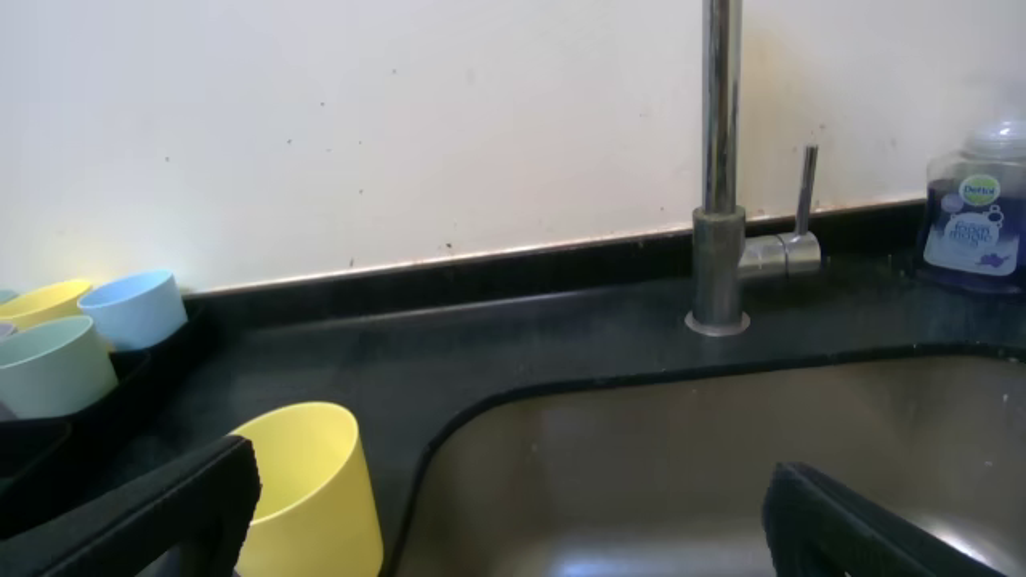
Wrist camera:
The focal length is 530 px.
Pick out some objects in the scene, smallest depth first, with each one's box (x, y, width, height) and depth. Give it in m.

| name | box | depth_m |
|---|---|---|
| yellow cup | [231, 402, 152, 175] | 0.217 |
| black tray | [0, 306, 216, 233] | 0.333 |
| metal faucet | [686, 0, 135, 337] | 0.371 |
| light green cup | [0, 316, 117, 102] | 0.381 |
| soap bottle | [917, 120, 109, 173] | 0.382 |
| metal sink | [396, 357, 630, 220] | 0.405 |
| light blue cup | [79, 271, 109, 80] | 0.453 |
| yellow cup | [0, 279, 91, 51] | 0.484 |

